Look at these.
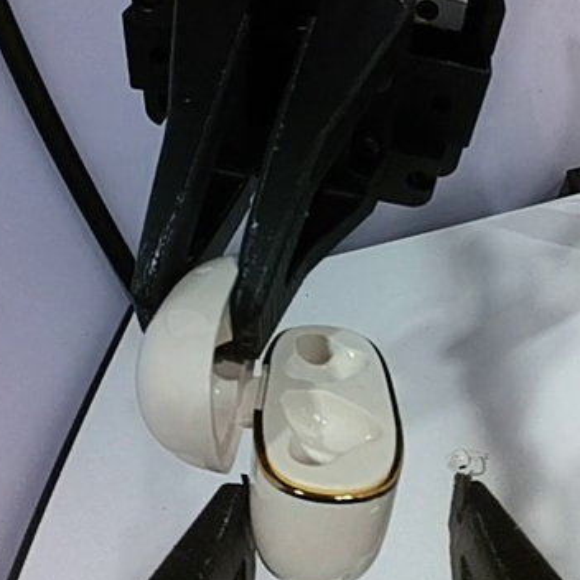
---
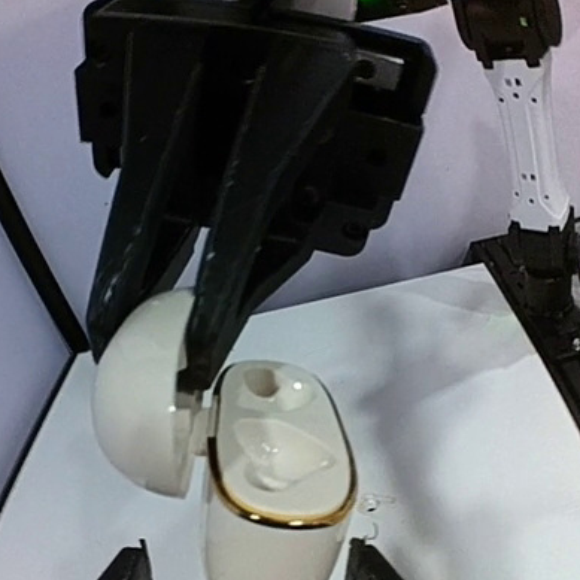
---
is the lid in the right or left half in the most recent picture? left
